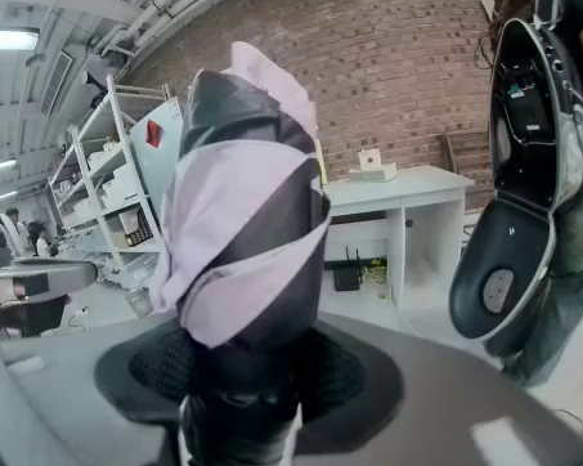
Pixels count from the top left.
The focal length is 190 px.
<question>how far is it point (x=77, y=138) to point (x=336, y=191)
Measure in centimetres.</question>
<answer>263.9 centimetres</answer>
<question>Could you tell me how far apart point (x=214, y=57) and point (x=92, y=155) really are? Measure in centimetres.</question>
<answer>161.1 centimetres</answer>
<question>Depth reading at point (x=155, y=214)? Measure in centimetres.</question>
<answer>129.2 centimetres</answer>
<question>camera to point (x=214, y=57) distance pls
Measure in centimetres.</question>
<answer>117.7 centimetres</answer>
<question>From point (x=97, y=122), how far is point (x=362, y=228)? Measure in centimetres.</question>
<answer>254.0 centimetres</answer>
<question>What distance separates point (x=362, y=228) from the camera? Measure in centimetres.</question>
<answer>150.3 centimetres</answer>
<question>Estimate the distance from the camera to point (x=77, y=138). Measure in centimetres.</question>
<answer>114.6 centimetres</answer>
<question>Check: point (x=336, y=191) nearer than 60 centimetres to camera? Answer yes or no.</question>
<answer>no</answer>
